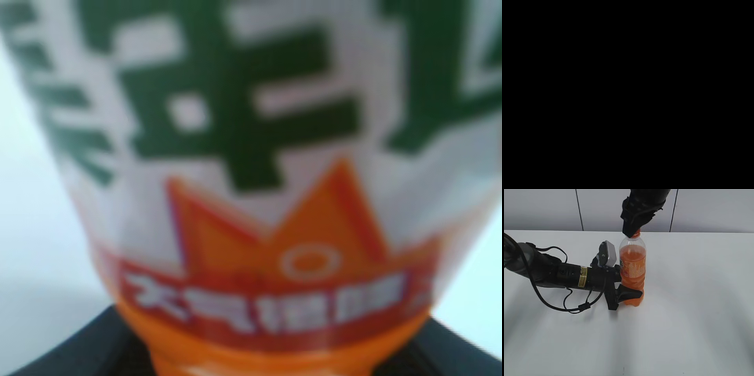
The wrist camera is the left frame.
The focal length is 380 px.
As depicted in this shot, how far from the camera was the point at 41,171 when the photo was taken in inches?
9.44

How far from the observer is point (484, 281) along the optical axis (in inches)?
7.68

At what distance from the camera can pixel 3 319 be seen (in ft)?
0.571

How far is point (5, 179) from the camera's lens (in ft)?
0.768

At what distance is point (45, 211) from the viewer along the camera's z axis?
21.8 cm

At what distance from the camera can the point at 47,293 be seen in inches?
7.21

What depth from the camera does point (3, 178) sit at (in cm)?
23.4

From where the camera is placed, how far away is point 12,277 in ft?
0.619

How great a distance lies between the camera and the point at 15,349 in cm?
16.4

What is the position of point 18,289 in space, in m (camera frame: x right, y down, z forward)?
(-0.110, 0.054, 0.184)

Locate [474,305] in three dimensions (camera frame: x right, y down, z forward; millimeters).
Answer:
(109, 63, 189)

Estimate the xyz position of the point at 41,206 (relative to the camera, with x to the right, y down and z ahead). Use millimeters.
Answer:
(-118, 18, 220)
